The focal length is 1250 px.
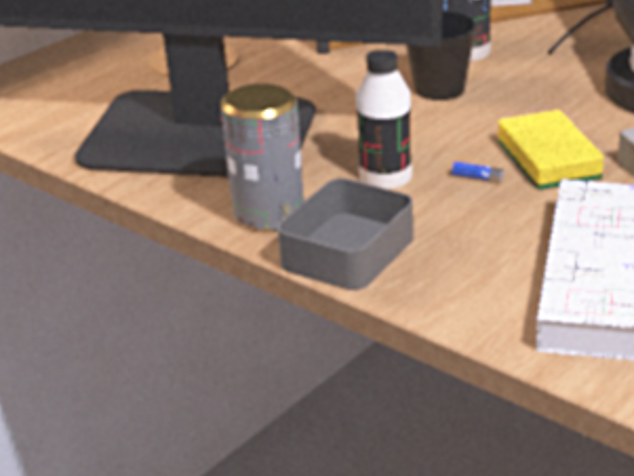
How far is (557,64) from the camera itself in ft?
4.762

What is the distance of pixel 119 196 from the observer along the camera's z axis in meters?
1.235

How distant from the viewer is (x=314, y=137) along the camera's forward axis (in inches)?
51.97

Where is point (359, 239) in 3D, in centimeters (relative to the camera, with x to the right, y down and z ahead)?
(3.9, 0.1, 114.2)

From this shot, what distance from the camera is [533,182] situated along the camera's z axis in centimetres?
121.0

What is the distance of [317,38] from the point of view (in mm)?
1245

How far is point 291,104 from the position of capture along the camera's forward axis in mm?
1117

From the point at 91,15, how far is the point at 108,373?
0.672 meters

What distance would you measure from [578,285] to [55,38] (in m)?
0.804

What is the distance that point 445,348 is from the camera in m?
1.005

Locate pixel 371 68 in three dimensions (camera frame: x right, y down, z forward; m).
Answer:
(0.052, -0.158, 1.173)

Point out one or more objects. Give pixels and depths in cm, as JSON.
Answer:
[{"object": "bottle", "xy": [384, 123], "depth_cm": 118.6}]

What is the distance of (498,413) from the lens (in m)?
2.121
